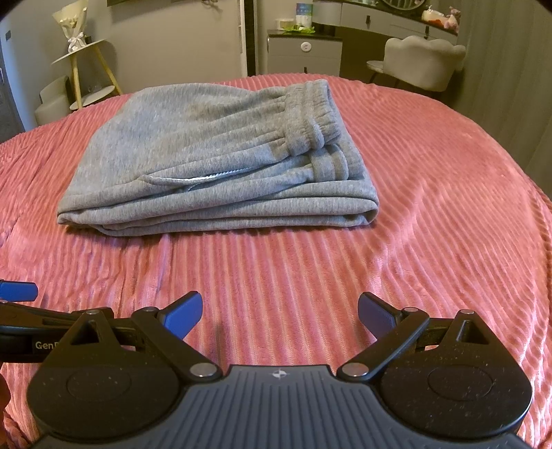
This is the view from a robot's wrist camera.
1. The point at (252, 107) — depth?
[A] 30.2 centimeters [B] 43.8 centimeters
A
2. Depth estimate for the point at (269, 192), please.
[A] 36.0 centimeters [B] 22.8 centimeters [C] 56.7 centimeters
B
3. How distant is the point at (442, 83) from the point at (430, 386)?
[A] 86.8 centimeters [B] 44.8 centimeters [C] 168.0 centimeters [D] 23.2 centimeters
C
